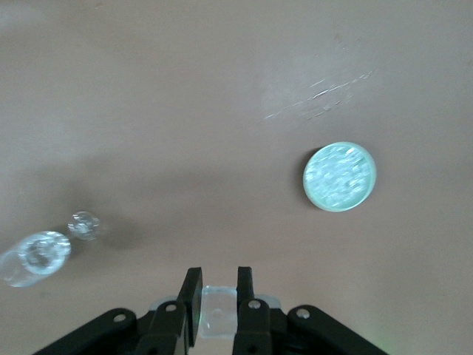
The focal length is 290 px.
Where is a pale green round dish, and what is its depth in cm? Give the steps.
Location: (338, 179)
Edge pixels: (303, 176), (375, 176)
Apparent size = 375 - 303 = 72 px
True size ~ 13.9 cm
Depth = focal length * true size / apparent size = 290 * 13.9 / 72 = 56.0 cm
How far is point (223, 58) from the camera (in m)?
0.57
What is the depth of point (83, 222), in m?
0.64
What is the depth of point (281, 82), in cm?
57.8
